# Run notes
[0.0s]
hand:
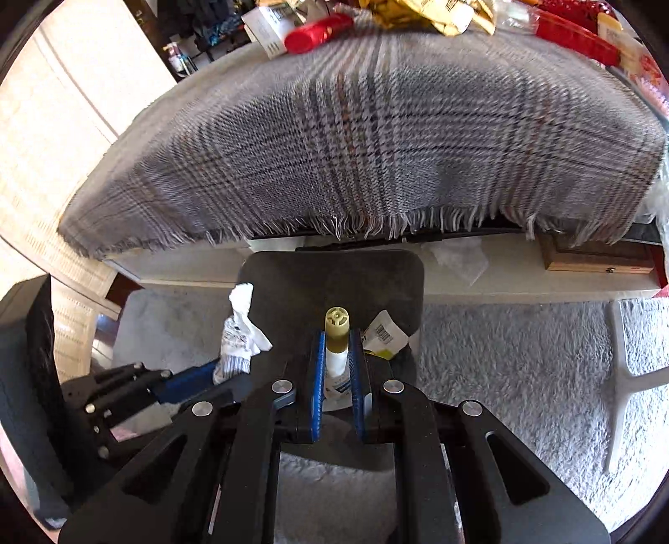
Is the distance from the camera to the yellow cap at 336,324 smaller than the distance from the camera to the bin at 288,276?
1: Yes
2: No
1: Yes
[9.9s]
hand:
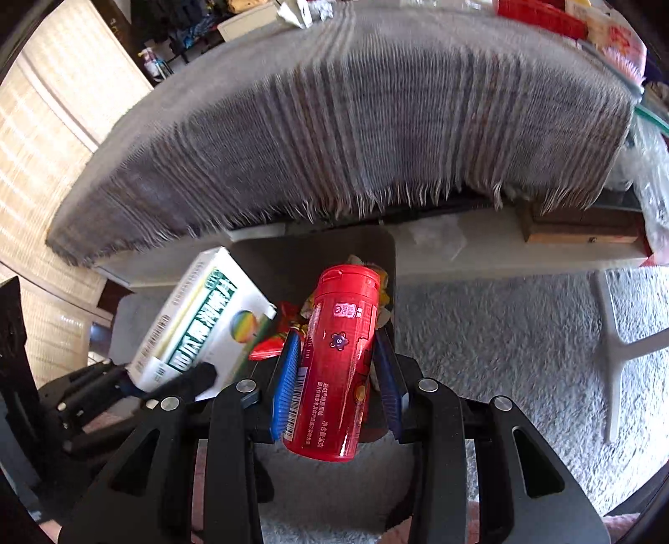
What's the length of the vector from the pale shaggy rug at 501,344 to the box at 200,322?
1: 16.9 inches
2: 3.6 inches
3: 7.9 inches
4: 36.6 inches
1: 16.9 inches
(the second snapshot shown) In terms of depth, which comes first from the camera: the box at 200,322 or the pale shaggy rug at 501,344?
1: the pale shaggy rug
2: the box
2: the box
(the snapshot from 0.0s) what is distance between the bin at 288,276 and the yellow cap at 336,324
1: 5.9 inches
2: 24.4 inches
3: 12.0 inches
1: 5.9 inches
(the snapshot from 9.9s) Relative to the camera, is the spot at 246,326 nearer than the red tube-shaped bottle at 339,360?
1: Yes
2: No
2: No
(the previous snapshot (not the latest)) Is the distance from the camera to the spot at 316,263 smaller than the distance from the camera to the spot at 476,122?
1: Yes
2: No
2: No
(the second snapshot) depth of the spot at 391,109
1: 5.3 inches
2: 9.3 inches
1: 5.3 inches
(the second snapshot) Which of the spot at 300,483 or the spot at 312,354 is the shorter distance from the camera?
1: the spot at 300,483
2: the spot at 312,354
2: the spot at 312,354
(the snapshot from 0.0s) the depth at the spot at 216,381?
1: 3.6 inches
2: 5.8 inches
2: 5.8 inches
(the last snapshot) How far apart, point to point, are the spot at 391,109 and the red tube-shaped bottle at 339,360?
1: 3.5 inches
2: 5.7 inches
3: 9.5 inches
2: 5.7 inches
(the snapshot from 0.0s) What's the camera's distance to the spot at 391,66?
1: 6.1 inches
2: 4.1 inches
2: 4.1 inches
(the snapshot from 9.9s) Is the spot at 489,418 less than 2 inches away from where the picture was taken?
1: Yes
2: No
2: No
